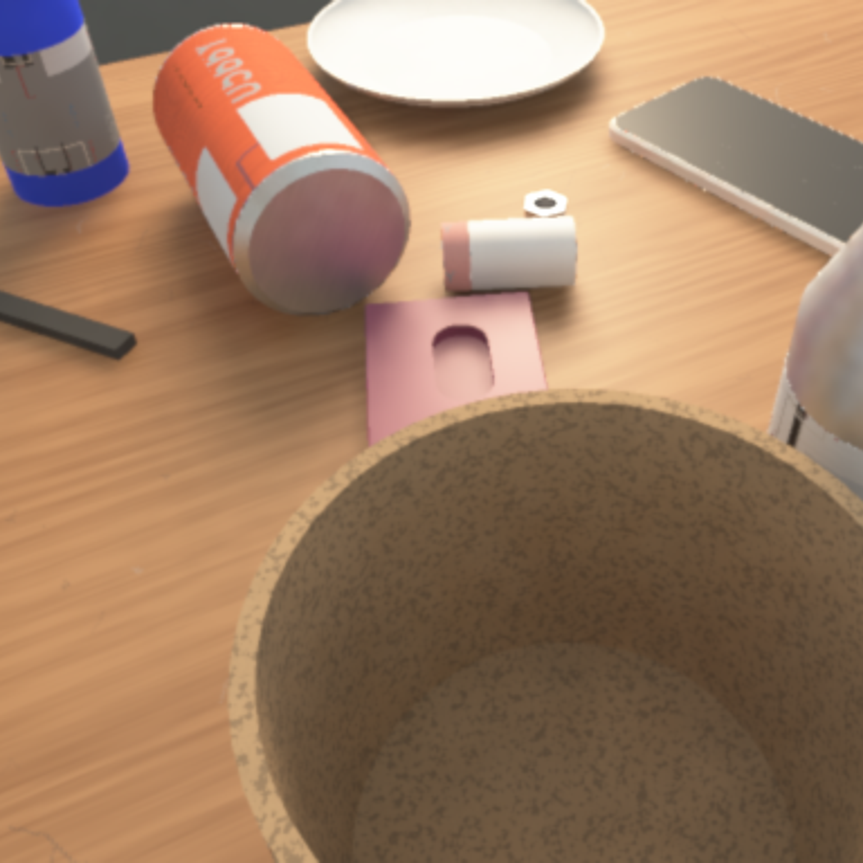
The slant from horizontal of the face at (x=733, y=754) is 0°.
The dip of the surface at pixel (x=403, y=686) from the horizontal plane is 80°.
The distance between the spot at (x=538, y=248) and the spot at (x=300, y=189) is 3.5 inches.
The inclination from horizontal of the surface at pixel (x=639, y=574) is 84°.
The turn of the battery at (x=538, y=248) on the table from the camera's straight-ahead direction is 87°.
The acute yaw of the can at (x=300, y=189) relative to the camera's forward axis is 21°.
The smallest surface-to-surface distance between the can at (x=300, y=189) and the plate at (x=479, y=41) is 1.5 inches.
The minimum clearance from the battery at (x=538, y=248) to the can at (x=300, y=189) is 0.5 inches.
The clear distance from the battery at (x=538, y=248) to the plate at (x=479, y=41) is 4.1 inches.
